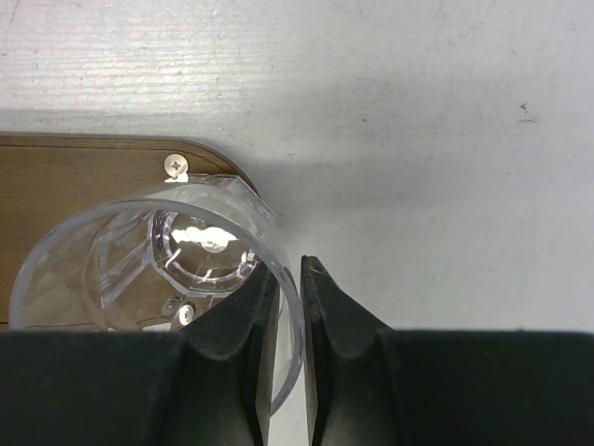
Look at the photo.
How far away does point x=509, y=106 sit from the point where this was shot?
A) 22 cm B) 34 cm
Answer: A
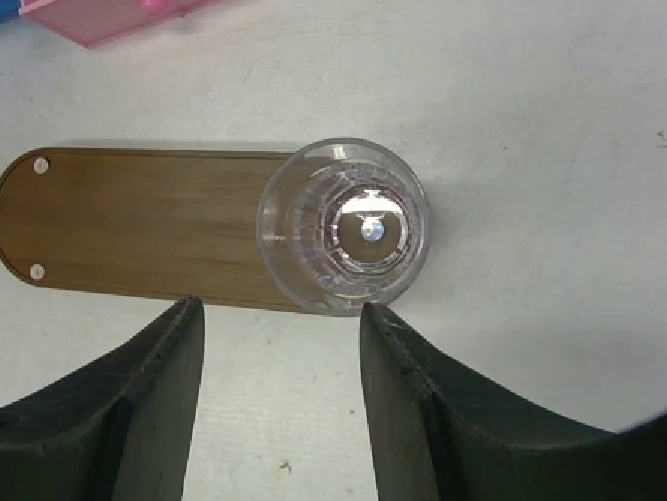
How far away does point x=258, y=485 sit from the point where this was shot?
A) 41 cm B) 24 cm
Answer: A
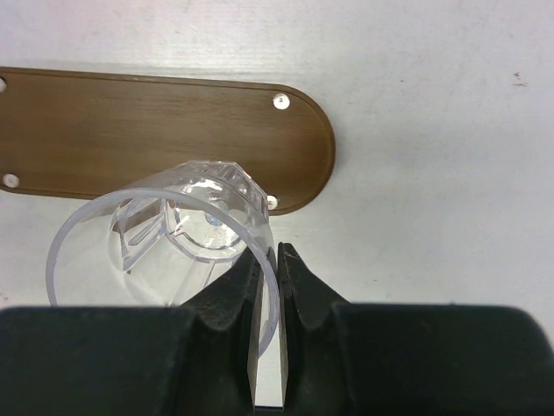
How far away does point x=60, y=163 sit from the point where this was shot?
A) 128 cm B) 60 cm C) 13 cm D) 28 cm
Answer: D
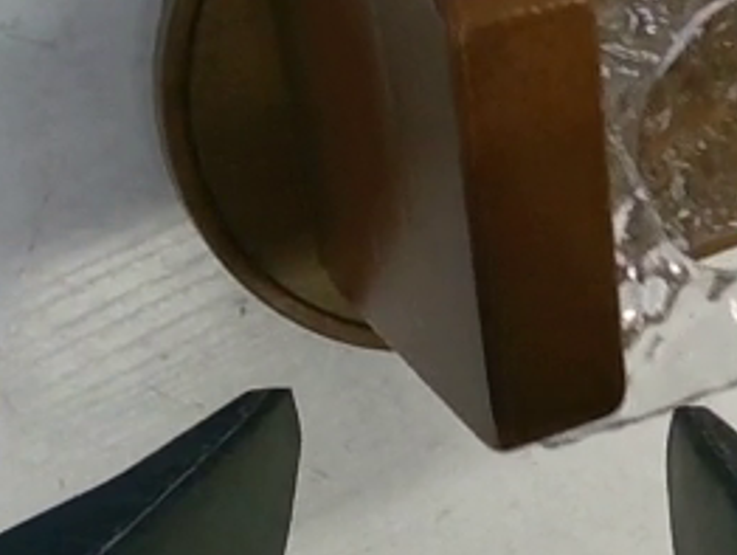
How far away does point x=274, y=23 sit from the point where this was shot?
A) 34 cm B) 19 cm
Answer: B
